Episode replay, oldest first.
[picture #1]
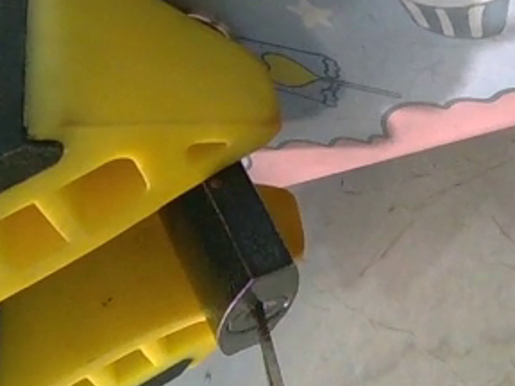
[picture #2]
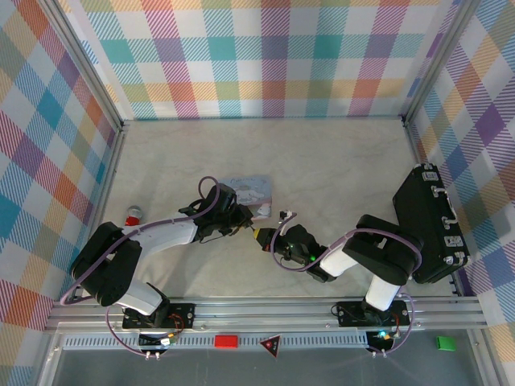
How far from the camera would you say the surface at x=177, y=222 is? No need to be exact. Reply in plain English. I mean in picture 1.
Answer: Relative to the camera, the surface at x=177, y=222 sits at a depth of 12 centimetres.
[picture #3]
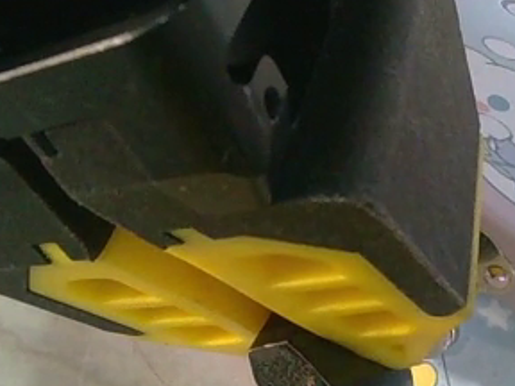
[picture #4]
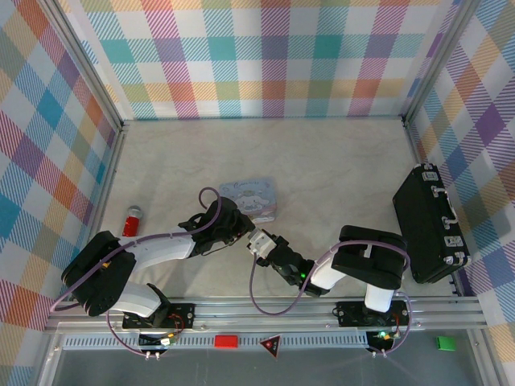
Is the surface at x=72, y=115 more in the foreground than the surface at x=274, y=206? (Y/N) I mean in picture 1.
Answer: Y.
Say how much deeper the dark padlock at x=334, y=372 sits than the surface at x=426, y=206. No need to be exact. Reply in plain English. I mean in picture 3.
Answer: Along the optical axis, the dark padlock at x=334, y=372 is offset behind the surface at x=426, y=206 by 3 centimetres.
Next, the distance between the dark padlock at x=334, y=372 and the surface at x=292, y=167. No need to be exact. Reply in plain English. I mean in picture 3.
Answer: The distance of the dark padlock at x=334, y=372 from the surface at x=292, y=167 is about 5 centimetres.
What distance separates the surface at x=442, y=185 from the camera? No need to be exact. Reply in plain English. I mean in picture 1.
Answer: The surface at x=442, y=185 appears at a camera distance of 16 centimetres.
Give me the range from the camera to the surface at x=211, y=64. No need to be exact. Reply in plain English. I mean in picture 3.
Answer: The estimated depth of the surface at x=211, y=64 from the camera is 5 centimetres.
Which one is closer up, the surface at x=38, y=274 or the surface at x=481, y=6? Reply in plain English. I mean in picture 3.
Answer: For the surface at x=38, y=274 versus the surface at x=481, y=6, closer to the camera is the surface at x=38, y=274.
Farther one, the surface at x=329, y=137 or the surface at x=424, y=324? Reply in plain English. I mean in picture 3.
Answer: Between the surface at x=329, y=137 and the surface at x=424, y=324, the one lying at greater depth is the surface at x=424, y=324.
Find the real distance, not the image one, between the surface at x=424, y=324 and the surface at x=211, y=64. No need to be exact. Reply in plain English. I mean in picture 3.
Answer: A string stretched from the surface at x=424, y=324 to the surface at x=211, y=64 would measure 5 centimetres.
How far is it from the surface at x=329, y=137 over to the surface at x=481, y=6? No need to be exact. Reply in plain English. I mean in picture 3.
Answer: Going straight from the surface at x=329, y=137 to the surface at x=481, y=6 covers 17 centimetres.
